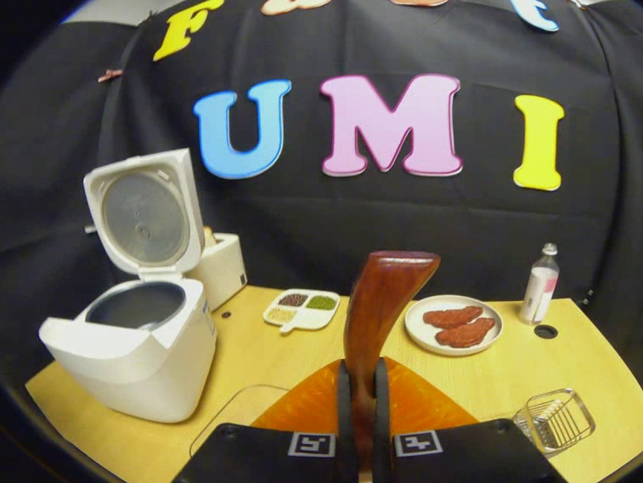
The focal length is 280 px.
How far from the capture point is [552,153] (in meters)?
0.507

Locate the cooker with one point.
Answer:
[134, 360]

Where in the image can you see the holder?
(555, 422)

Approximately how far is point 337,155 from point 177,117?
1.902 feet

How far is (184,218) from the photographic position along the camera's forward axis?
42.6 cm

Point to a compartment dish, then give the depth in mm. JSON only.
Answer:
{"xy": [300, 309], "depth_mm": 612}

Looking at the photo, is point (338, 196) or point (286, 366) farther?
point (338, 196)

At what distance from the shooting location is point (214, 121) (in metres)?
0.714

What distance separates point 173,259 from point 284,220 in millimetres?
364

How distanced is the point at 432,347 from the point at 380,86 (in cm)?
68.9

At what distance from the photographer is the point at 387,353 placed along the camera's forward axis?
0.444 metres

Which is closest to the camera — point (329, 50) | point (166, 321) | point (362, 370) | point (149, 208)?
point (362, 370)

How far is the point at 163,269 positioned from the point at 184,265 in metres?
0.064

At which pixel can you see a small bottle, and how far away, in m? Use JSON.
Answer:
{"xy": [541, 283], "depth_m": 0.395}

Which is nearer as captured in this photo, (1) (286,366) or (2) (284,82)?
(1) (286,366)

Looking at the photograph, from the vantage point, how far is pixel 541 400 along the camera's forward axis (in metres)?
0.226

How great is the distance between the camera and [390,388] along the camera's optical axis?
9.7cm

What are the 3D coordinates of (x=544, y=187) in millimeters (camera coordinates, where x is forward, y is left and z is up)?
(544, -595, 168)

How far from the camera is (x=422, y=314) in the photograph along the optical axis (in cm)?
53.6

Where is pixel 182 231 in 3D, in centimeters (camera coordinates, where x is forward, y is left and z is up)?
(43.9, 24.8, 1.8)

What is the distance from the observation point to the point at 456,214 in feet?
2.087

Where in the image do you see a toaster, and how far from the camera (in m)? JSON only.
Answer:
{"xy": [222, 266], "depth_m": 0.671}
